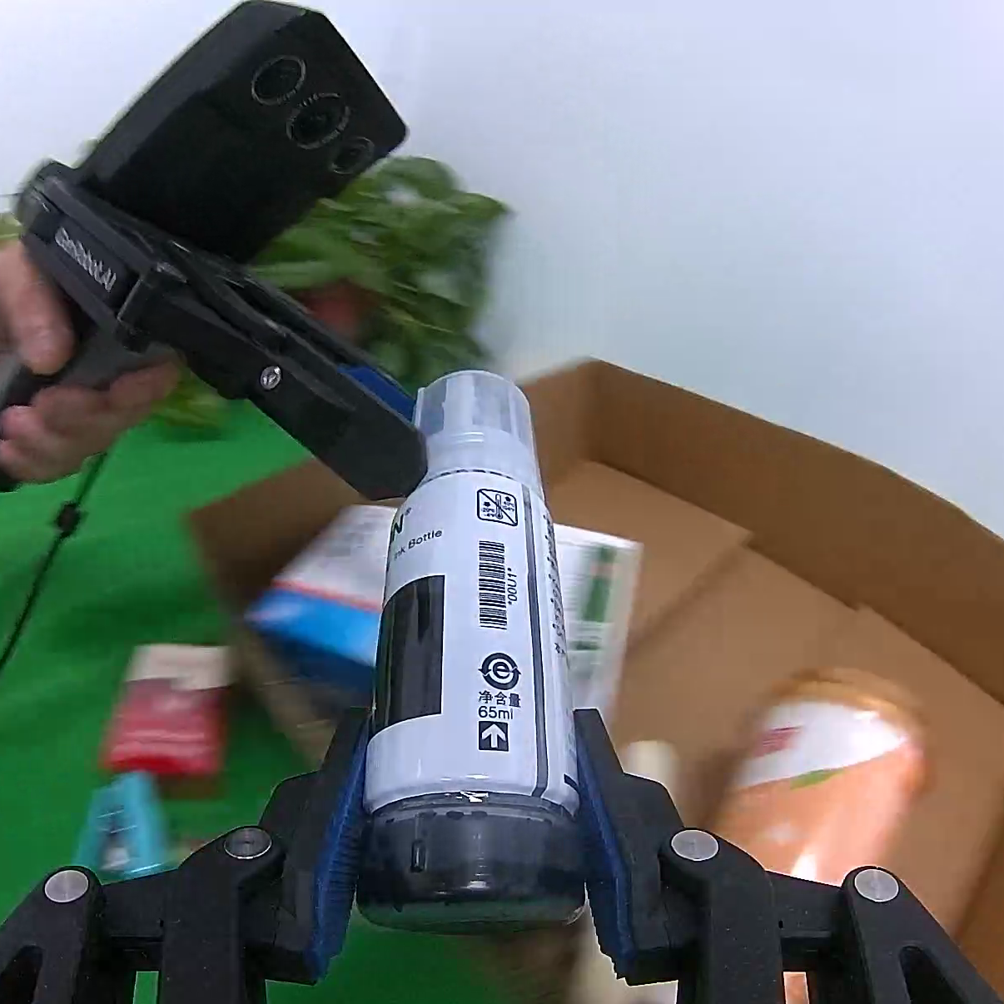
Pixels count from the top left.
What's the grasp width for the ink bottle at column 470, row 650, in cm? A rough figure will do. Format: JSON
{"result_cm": 4}

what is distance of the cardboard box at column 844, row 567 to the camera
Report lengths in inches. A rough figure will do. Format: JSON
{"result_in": 13}

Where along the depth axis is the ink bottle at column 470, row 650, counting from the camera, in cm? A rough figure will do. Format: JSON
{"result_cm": 10}

